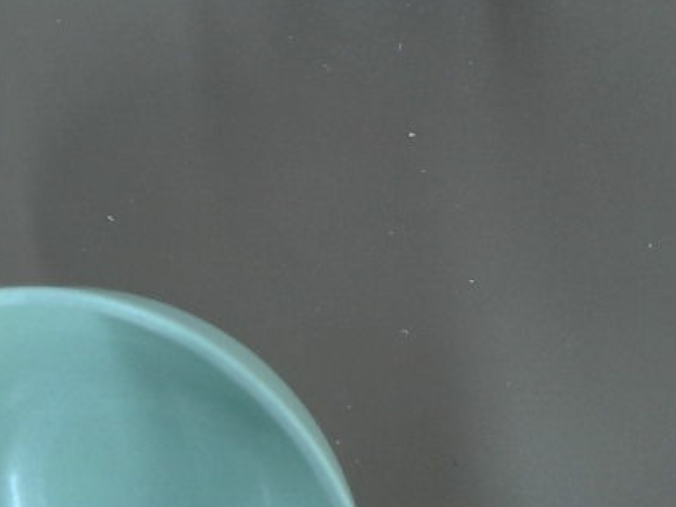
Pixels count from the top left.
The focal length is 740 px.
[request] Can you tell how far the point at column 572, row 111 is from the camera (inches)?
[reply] 11.7in.
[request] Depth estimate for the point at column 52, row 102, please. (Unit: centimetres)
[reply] 32.1cm.
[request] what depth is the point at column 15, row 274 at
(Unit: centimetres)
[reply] 32.7cm.
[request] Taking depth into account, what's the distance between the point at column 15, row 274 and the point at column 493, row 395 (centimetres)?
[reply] 21.2cm.
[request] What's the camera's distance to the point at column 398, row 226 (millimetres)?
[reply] 306mm.
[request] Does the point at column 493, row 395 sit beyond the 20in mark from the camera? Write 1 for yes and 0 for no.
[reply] 0
